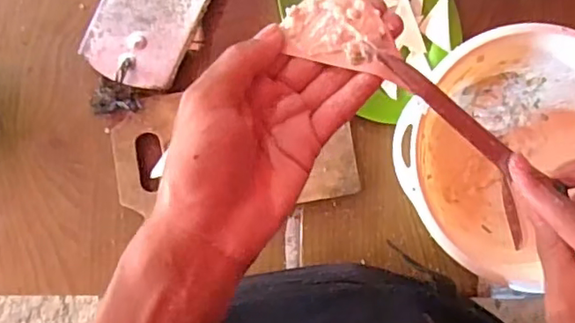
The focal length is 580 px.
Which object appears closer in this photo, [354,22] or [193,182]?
[193,182]

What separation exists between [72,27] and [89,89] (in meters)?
0.072

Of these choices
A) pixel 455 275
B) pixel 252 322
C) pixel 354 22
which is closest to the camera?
pixel 354 22

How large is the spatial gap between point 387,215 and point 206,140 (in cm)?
38.7

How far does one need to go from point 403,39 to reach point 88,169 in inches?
14.47

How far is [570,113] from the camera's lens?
0.620 m

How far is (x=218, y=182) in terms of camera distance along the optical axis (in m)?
0.279

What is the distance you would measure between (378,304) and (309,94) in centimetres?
16.5

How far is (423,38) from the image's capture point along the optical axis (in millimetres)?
619

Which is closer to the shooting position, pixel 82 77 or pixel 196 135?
pixel 196 135

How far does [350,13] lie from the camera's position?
30.4cm

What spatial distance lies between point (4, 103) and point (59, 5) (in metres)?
0.120

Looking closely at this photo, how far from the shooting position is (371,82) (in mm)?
302

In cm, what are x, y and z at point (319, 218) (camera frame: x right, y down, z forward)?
(3.5, 6.1, 63.1)

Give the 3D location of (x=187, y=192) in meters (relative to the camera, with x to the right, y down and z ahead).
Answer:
(-0.046, 0.014, 0.276)

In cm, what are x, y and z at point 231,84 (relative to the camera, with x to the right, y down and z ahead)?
(-2.8, -3.8, 29.3)

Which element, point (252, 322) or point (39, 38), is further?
point (39, 38)

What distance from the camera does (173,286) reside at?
281 millimetres

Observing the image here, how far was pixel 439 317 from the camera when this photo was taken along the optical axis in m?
0.396

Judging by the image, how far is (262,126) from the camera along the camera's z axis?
0.312 metres

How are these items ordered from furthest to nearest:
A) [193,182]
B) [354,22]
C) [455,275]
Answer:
[455,275] > [354,22] > [193,182]

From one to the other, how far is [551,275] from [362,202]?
33.6 cm

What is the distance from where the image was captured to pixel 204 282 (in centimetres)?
28.4
